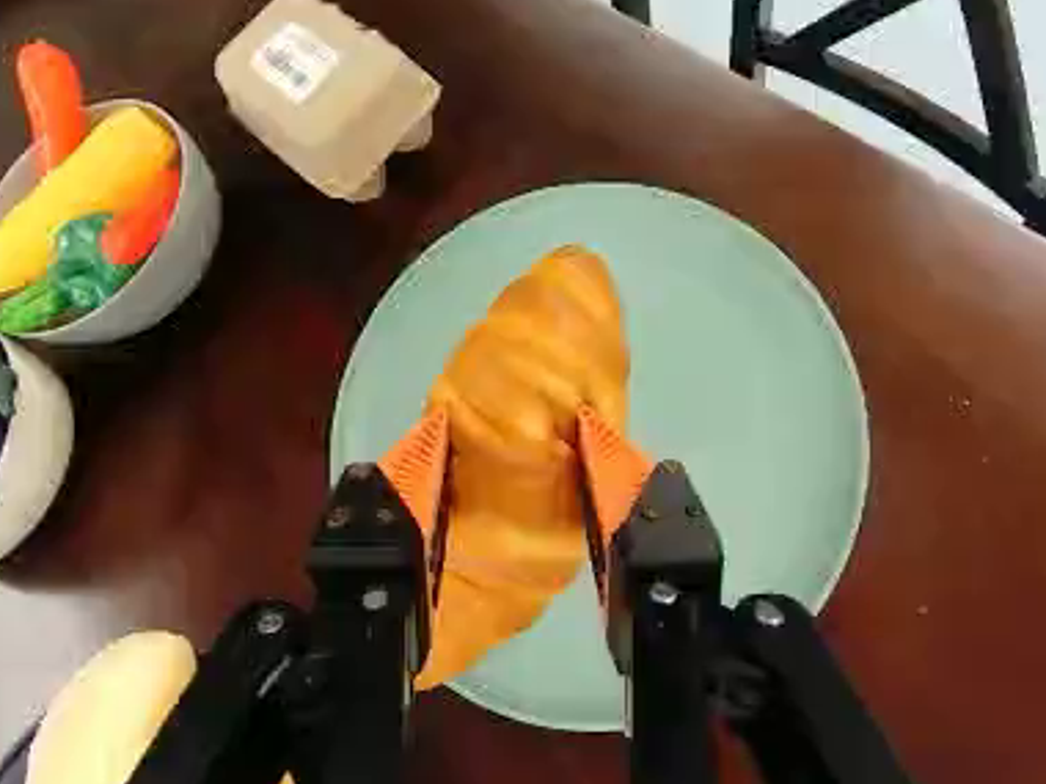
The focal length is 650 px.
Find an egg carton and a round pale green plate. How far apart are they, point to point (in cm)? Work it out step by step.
Egg carton: pixel (331, 94), depth ~ 37.5 cm
Round pale green plate: pixel (769, 356), depth ~ 30.5 cm
Gap in the image plane ~ 26.7 cm
Depth gap = 37.5 - 30.5 = 7.0 cm
Distance = sqrt(gap in the image plane**2 + depth gap**2) = sqrt(26.7**2 + 7.0**2) = 27.6 cm
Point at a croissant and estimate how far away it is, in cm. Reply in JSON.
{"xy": [538, 383], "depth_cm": 18.9}
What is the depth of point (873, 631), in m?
0.263
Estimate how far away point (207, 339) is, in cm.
42.3
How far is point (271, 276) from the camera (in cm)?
42.7
